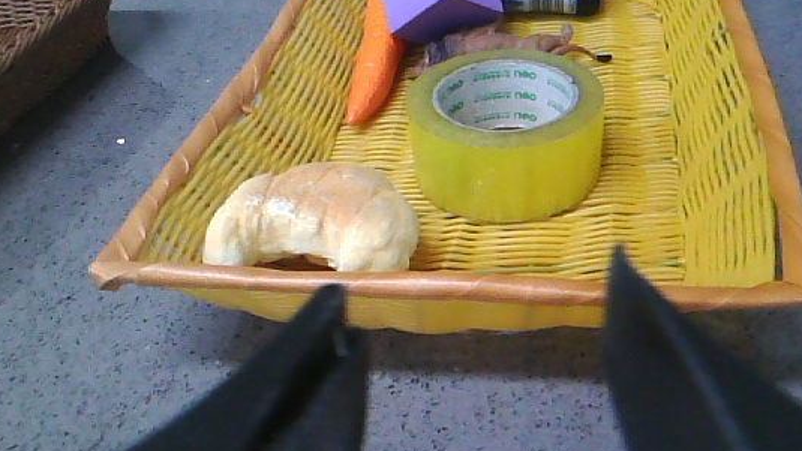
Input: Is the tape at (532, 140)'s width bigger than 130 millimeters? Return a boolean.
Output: False
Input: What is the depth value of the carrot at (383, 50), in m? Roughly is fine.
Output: 0.51 meters
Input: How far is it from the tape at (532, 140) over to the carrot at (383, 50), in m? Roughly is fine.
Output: 0.17 meters
